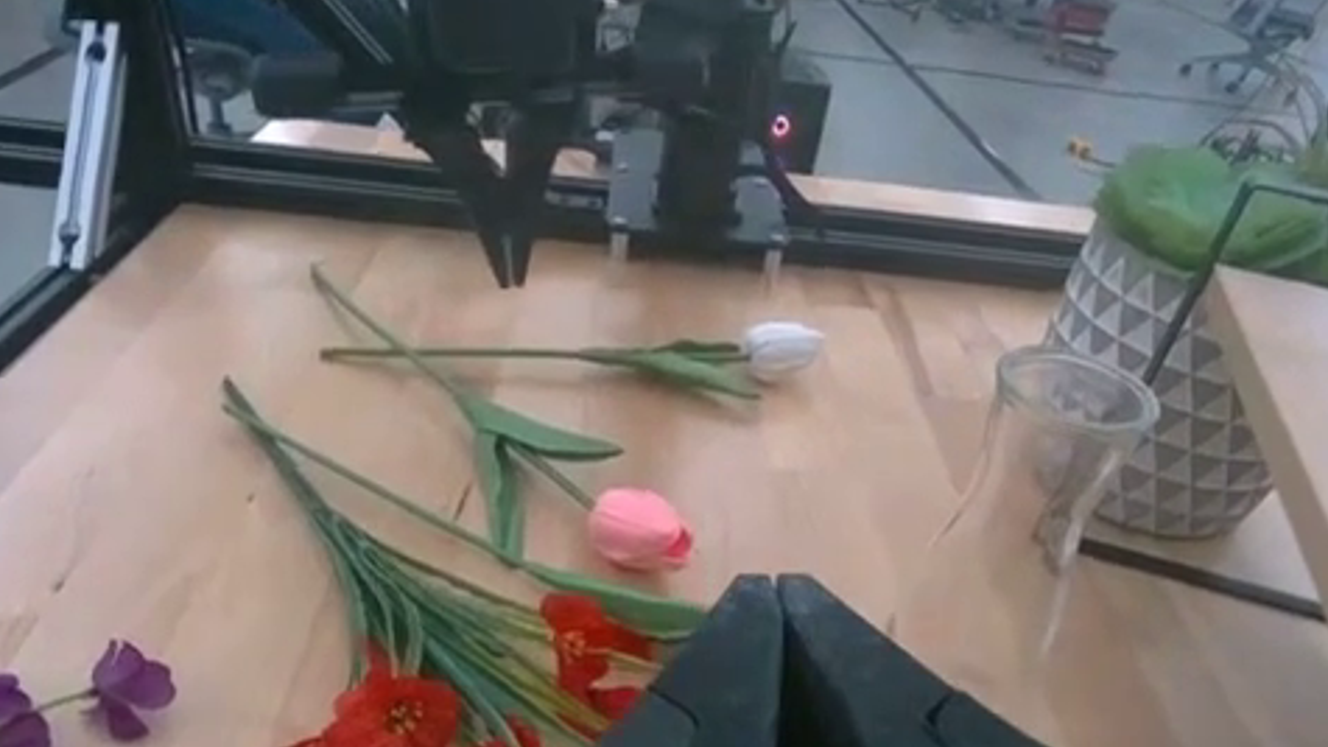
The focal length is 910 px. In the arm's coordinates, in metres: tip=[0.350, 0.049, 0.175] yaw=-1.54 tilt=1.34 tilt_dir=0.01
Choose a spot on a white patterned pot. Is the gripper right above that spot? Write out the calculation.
White patterned pot: pixel (1167, 367)
Going straight down, the gripper lands: below the picture
Error right in the picture ≈ 0.211 m
Error up in the picture ≈ 0.277 m
Picture right, in the arm's axes = (cos(yaw), sin(yaw)) = (cos(-1.54), sin(-1.54)) = (0.031, -1.000)
Picture up, in the arm's axes = (-sin(yaw), cos(yaw)) = (1.000, 0.031)
Move = error right * picture right + error up * picture up = 0.211 * (0.031, -1.000) + 0.277 * (1.000, 0.031) = (0.284, -0.202) m
Goal = tip + move = (0.350, 0.049) + (0.284, -0.202) = (0.634, -0.153) m
Length of the move = sqrt(0.284^2 + (-0.202)^2) = 0.349 m
Lined up (within 0.02 m)? 0.349 >= 0.02, so no
